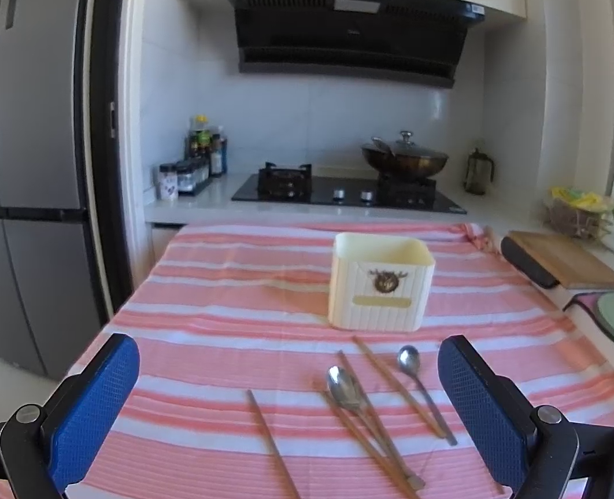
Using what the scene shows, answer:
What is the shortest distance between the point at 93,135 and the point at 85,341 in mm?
746

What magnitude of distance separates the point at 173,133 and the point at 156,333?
87.2cm

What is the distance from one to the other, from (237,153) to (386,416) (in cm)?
130.9

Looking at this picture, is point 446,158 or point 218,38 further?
point 218,38

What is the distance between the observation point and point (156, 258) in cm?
104.6

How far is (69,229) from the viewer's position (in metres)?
0.938

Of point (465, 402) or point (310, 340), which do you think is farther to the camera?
point (310, 340)

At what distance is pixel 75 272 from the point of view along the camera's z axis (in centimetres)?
99.3

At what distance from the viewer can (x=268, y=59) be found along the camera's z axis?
4.119ft

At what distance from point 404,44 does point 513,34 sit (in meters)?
0.454

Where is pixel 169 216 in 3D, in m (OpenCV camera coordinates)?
(-0.398, -0.094, 0.983)

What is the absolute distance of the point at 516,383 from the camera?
1.455ft

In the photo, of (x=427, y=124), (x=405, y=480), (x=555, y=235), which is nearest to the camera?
(x=405, y=480)

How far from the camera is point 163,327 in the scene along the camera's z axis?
1.758 feet

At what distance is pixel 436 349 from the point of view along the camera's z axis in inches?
20.74

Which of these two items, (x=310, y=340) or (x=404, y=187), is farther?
(x=404, y=187)

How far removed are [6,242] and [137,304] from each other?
34.65 inches

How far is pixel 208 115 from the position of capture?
55.74 inches

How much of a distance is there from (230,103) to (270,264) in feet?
3.032

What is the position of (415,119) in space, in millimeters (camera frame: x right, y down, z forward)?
(478, -557, 1426)

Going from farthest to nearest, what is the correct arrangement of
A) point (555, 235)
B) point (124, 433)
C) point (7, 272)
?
point (7, 272) > point (555, 235) > point (124, 433)

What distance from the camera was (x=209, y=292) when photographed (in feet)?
2.162

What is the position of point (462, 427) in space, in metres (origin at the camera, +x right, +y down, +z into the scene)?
(0.196, 0.221, 0.375)
